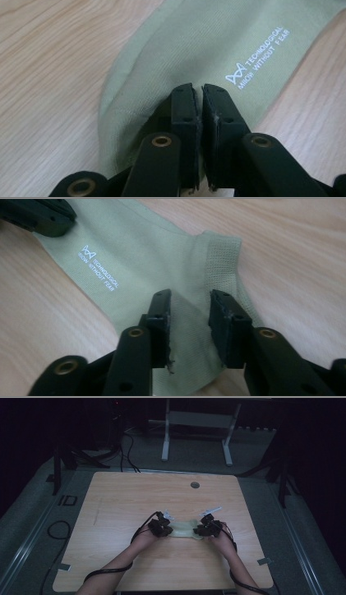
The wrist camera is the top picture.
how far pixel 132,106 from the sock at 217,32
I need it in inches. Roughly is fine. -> ~2 in
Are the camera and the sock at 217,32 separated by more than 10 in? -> no
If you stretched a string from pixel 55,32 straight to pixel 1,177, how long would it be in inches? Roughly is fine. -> Roughly 3 in in a straight line.
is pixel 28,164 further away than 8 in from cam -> no
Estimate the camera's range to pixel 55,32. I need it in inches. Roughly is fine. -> About 5 in.
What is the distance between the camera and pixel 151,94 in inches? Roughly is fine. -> Looks like 4 in.
